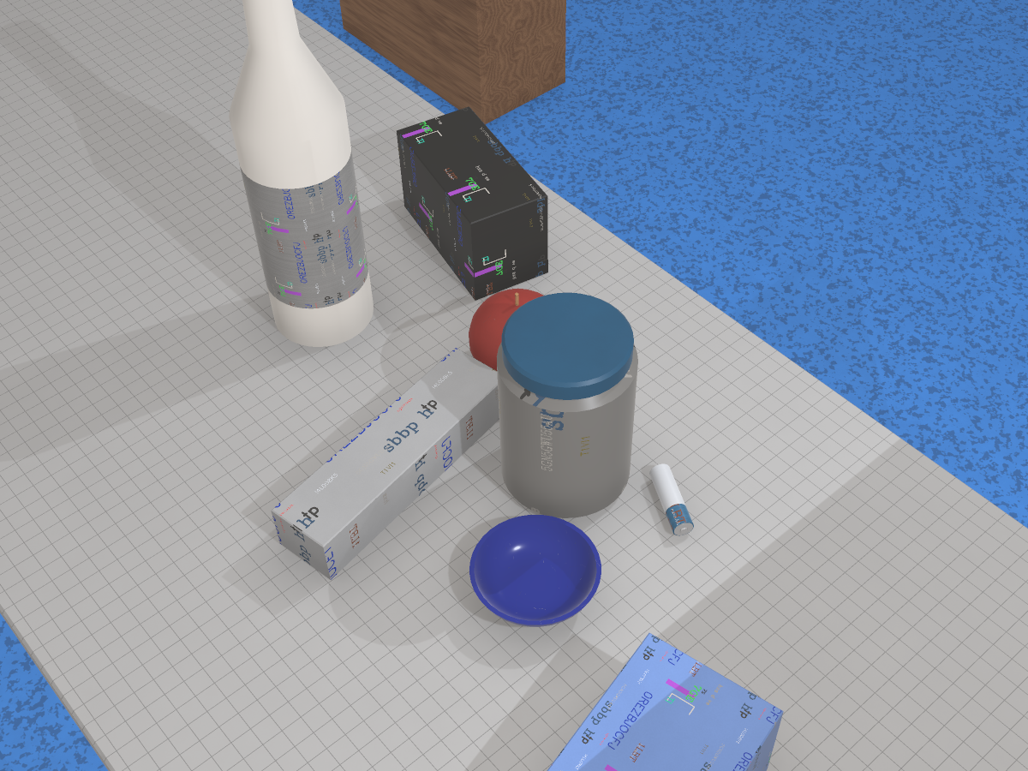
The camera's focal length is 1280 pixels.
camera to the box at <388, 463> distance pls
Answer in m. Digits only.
0.828

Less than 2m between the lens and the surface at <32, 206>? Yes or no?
Yes

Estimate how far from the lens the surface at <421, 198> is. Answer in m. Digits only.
1.009

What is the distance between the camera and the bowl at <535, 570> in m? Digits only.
0.810

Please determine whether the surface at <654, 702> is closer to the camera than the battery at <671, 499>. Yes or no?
Yes

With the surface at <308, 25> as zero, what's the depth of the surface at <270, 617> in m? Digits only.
-0.450

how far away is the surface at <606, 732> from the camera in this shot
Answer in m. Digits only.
0.664

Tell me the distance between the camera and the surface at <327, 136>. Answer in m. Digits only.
0.826

